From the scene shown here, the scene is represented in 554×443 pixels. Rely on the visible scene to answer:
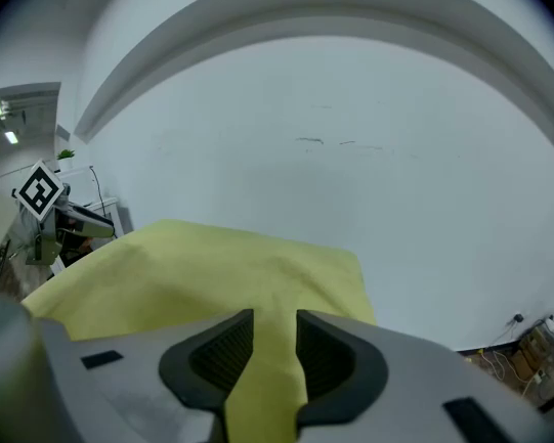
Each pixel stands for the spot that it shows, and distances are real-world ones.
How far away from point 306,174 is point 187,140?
484mm

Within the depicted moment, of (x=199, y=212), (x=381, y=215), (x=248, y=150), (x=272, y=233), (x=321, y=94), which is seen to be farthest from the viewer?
(x=199, y=212)

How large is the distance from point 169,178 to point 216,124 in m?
0.353

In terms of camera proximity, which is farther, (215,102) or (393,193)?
(215,102)

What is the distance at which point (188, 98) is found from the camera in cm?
46.7

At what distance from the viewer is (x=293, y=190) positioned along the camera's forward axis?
47.7 cm

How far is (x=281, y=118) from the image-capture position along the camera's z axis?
1.356 ft

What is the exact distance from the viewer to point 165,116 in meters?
0.522

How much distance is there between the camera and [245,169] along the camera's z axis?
501 millimetres

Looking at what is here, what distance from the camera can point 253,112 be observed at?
0.429 meters

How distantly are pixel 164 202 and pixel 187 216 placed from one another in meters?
0.180

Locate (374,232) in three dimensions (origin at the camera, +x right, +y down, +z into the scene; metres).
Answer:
(0.302, 0.032, 0.435)

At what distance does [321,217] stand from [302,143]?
228 mm

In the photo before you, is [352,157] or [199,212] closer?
[352,157]

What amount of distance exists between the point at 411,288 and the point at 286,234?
51.7 centimetres

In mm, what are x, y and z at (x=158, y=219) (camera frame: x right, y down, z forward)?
(-671, -20, 748)

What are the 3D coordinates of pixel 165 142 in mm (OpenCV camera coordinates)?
(-497, -362, 568)

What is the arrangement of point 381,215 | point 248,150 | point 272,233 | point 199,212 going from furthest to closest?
point 199,212
point 272,233
point 248,150
point 381,215

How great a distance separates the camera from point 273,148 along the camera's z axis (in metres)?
0.452

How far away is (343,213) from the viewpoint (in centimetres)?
44.9

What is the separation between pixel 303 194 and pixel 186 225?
0.366 meters

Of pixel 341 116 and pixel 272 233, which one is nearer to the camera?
pixel 341 116

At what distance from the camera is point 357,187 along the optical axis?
41.3 centimetres
